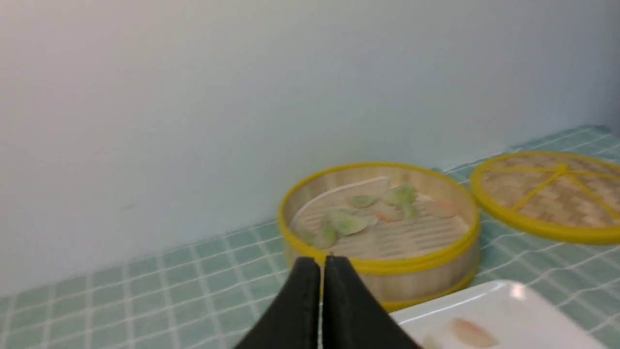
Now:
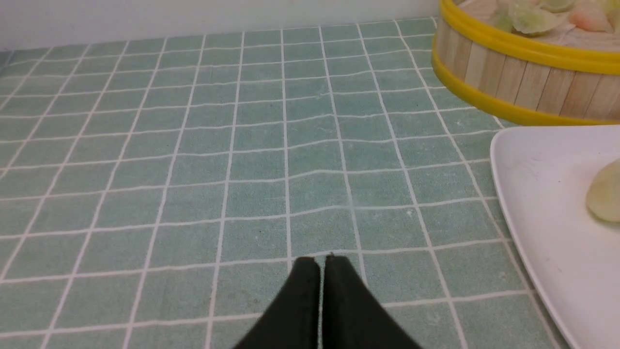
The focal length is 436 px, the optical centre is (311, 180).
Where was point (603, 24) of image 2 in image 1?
[399, 215]
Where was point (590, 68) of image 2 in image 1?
[388, 272]
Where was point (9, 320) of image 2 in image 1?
out of view
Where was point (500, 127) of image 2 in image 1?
hidden
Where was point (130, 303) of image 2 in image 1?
out of view
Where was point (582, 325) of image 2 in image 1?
out of view
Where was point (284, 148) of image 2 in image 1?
out of view
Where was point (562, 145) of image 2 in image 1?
hidden
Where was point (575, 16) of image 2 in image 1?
[379, 211]
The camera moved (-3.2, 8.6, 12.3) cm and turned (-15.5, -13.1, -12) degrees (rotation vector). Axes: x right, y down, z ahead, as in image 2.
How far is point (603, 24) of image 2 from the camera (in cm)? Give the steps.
Match in image 1: (399, 215)
Lens distortion: small
Without the rotation = (399, 215) rotated by (15.5, 13.1, 12) degrees = (514, 125)
Parallax in y = 125 - 24 = 101 px
Pixels from centre = 125 - 180 = -55 px
Depth = (focal length * move down - pixels from centre * move ahead) / parallax = (436 * 8.6 - (-55) * 12.3) / 101 = (3749.6 - (-676.5)) / 101 = 4426.1 / 101 = 43.8 cm
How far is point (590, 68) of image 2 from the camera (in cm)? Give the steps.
Match in image 1: (388, 272)
Lens distortion: small
Without the rotation = (388, 272) rotated by (15.5, 13.1, 12) degrees = (484, 180)
Parallax in y = 180 - 68 = 112 px
Pixels from centre = 180 - 180 = 0 px
Depth = (focal length * move down - pixels from centre * move ahead) / parallax = (436 * 8.6 - 0 * 12.3) / 112 = (3749.6 - 0) / 112 = 3749.6 / 112 = 33.5 cm
